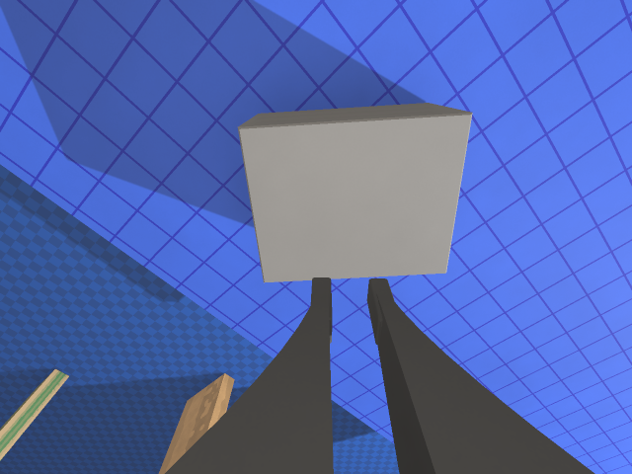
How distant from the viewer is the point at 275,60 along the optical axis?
174 mm

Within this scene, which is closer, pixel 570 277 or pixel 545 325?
pixel 570 277

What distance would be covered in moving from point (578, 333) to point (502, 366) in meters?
0.07

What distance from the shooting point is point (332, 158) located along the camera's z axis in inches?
5.52

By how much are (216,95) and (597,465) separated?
0.56 m

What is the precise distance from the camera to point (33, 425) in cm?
156.6

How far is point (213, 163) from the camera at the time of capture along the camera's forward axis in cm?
20.0

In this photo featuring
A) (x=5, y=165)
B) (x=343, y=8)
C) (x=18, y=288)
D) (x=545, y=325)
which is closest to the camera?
(x=343, y=8)

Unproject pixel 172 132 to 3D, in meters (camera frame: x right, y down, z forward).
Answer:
(-0.089, -0.065, 0.191)

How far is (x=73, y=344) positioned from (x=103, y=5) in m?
1.58

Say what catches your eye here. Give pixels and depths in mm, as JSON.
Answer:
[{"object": "box", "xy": [355, 190], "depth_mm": 147}]

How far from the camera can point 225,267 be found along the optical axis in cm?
23.6

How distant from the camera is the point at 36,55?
0.17m

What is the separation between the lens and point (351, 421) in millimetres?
1569

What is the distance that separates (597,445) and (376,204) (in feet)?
1.42

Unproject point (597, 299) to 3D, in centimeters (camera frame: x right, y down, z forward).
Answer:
(23.2, 5.2, 25.3)

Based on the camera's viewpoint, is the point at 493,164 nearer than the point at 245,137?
No

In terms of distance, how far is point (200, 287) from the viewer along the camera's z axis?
0.805 feet
